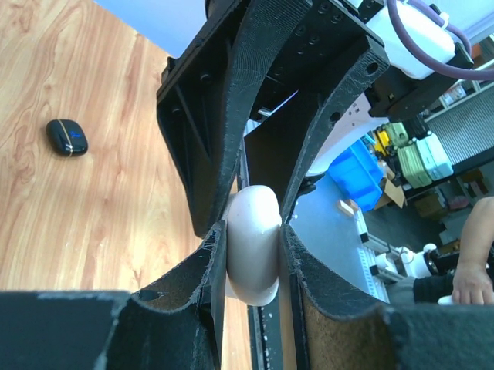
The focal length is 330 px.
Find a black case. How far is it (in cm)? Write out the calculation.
Position in the image: (66, 137)
Edges: (59, 119), (74, 155)
Span in pixels = √((74 - 59)² + (155 - 119)²) = 39 px
True span ≈ 5.2 cm
Distance = focal length × true span / span in pixels = 330 × 5.2 / 39 = 44.0 cm
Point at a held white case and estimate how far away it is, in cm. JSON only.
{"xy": [252, 254], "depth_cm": 13.5}
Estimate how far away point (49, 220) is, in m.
0.386
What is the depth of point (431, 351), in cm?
3.2
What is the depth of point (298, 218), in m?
0.816
